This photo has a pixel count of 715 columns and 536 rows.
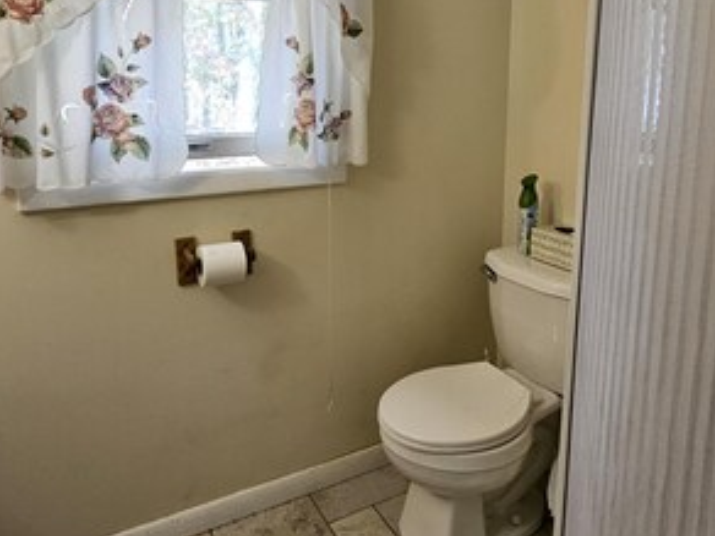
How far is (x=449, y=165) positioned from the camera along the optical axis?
1.85m

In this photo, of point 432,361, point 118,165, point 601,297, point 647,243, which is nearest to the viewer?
point 647,243

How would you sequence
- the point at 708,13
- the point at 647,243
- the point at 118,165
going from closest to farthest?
the point at 708,13, the point at 647,243, the point at 118,165

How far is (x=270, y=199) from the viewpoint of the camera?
162 centimetres

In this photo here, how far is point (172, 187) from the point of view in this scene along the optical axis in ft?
4.82

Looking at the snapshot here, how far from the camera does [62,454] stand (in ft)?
5.15

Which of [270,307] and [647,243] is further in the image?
[270,307]

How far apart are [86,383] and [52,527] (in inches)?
14.4

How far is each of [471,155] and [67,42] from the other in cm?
120

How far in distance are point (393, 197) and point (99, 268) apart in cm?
83

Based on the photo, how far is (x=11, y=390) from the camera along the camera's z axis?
1.47 metres

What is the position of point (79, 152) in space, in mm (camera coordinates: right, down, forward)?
(-613, -266, 1295)

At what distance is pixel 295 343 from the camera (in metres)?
1.78

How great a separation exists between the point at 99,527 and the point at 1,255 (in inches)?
29.8

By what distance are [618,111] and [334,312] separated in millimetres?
1236

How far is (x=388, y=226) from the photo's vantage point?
5.95 ft

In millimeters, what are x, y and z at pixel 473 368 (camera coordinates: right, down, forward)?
(335, 264, 1778)

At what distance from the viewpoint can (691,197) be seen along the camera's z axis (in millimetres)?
554

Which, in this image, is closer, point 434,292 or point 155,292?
point 155,292

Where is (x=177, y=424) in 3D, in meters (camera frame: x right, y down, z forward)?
(-0.48, 0.39, 1.69)

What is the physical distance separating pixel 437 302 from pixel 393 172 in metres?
0.48

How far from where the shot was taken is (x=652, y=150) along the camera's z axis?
60 cm

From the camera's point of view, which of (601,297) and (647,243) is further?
(601,297)
